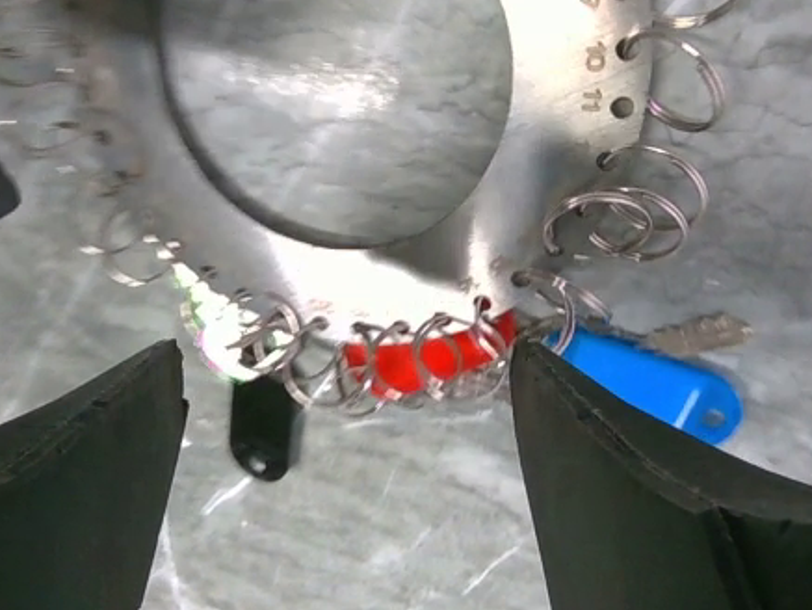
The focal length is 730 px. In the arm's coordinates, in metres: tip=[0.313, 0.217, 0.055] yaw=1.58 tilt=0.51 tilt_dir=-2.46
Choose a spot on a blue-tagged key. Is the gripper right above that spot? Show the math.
Blue-tagged key: pixel (688, 397)
Spot straight below the gripper: (406, 268)
Offset right in the picture ≈ 0.071 m
Offset up in the picture ≈ -0.021 m
Picture right, in the arm's axes = (cos(yaw), sin(yaw)) = (cos(1.58), sin(1.58)) = (-0.009, 1.000)
Picture up, in the arm's axes = (-sin(yaw), cos(yaw)) = (-1.000, -0.009)
Move = offset right × picture right + offset up × picture up = 0.071 × (-0.009, 1.000) + (-0.021) × (-1.000, -0.009) = (0.020, 0.071) m
Goal = tip + move = (0.313, 0.217) + (0.020, 0.071) = (0.333, 0.288) m
Length of the move = √(0.020² + 0.071²) = 0.074 m
Lined up (within 0.02 m)? 0.074 ≥ 0.02, so no
